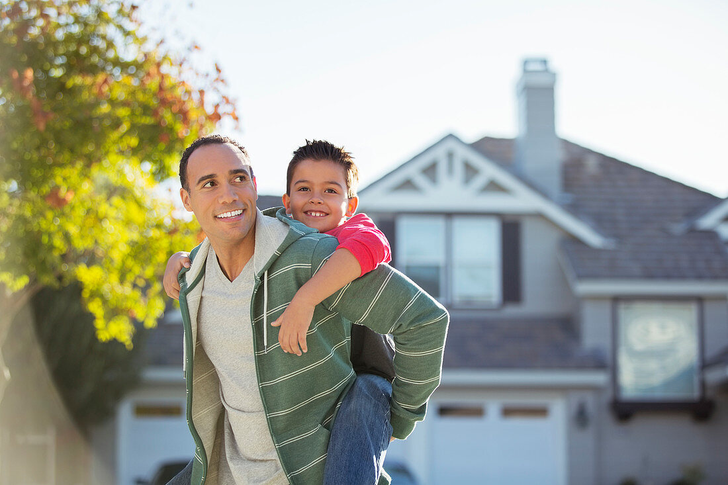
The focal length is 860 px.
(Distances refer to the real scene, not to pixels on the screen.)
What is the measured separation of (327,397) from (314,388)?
0.06 m

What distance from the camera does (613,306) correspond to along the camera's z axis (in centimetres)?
1634

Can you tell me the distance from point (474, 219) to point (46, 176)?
34.5 feet

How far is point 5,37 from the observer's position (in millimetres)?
7512

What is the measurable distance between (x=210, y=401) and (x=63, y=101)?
588 centimetres

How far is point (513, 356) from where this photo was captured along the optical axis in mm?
15727

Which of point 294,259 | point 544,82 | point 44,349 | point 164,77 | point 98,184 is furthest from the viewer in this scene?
point 544,82

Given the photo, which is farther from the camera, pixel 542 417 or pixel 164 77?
pixel 542 417

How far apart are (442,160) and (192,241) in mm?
8885

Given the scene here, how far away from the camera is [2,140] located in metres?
7.54

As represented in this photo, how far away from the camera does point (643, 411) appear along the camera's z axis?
16234 mm

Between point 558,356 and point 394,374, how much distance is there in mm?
13341

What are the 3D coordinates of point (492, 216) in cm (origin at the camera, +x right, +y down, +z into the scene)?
(254, -51, 1706)

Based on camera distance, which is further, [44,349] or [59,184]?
[44,349]

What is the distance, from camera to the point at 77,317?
1546 cm

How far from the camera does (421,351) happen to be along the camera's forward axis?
2.62 m

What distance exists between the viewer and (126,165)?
9.12m

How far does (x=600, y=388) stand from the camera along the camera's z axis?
635 inches

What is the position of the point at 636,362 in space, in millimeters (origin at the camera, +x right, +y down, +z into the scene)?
(5169, 2274, 16344)

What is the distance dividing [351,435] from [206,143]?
106 cm

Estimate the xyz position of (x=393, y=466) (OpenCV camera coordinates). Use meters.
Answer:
(0.40, 3.01, 11.57)

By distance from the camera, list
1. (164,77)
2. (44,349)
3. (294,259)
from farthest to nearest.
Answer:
(44,349) > (164,77) > (294,259)

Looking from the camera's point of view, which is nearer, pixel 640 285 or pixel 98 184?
pixel 98 184
